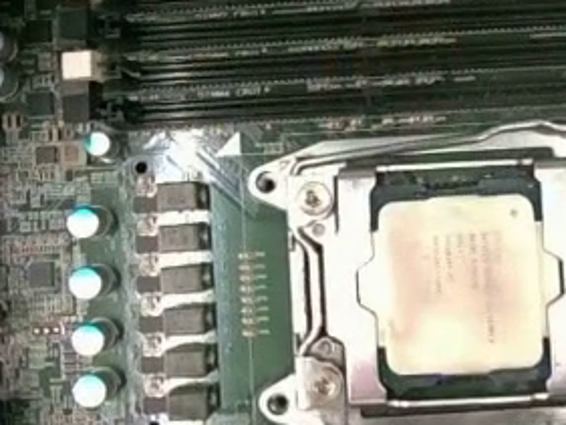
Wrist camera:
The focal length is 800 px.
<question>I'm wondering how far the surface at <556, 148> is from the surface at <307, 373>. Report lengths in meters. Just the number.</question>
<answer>0.084</answer>
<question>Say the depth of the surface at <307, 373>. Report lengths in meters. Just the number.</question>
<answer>0.200</answer>
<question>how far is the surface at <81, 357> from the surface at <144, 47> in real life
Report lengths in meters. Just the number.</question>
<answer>0.080</answer>
